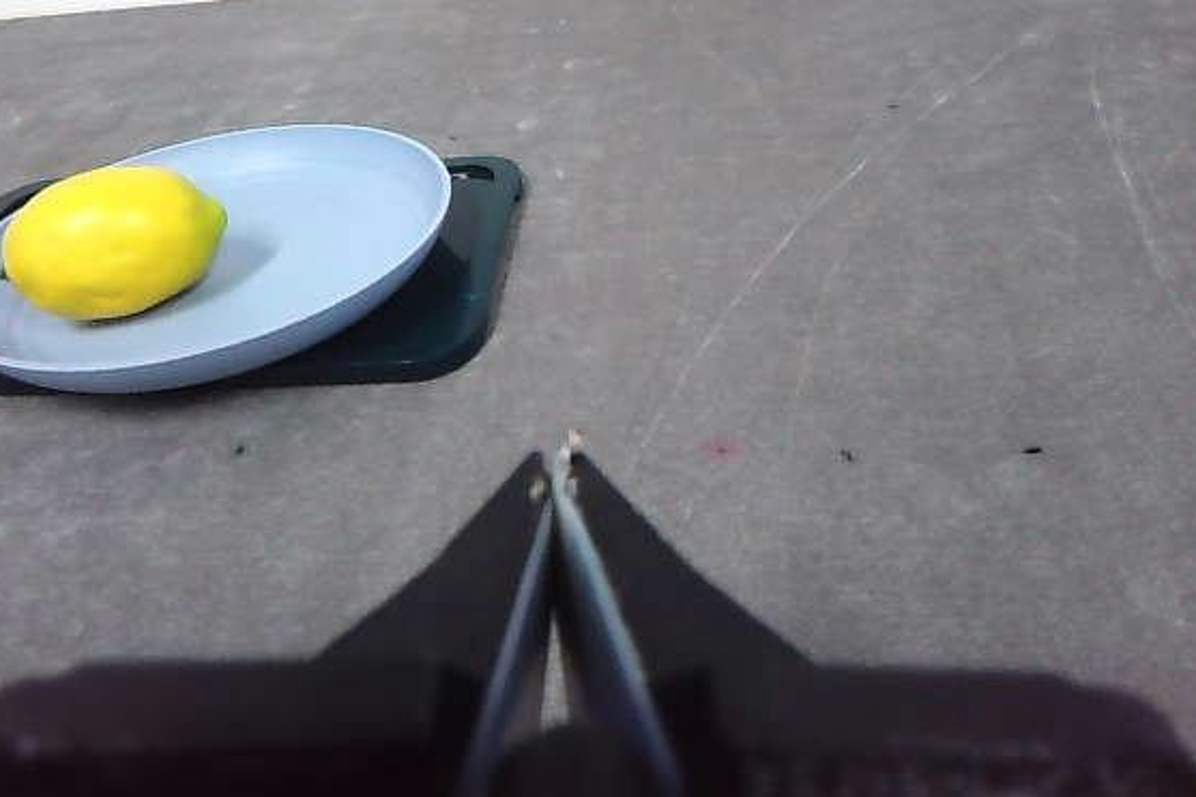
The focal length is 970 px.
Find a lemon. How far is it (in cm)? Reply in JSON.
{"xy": [112, 239], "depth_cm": 35.4}
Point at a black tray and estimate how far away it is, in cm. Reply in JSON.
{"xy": [432, 325], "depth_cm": 36.3}
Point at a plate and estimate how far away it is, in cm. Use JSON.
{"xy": [336, 207], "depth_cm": 43.7}
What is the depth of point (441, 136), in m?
0.524
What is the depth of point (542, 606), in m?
0.109
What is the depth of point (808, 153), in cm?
45.6
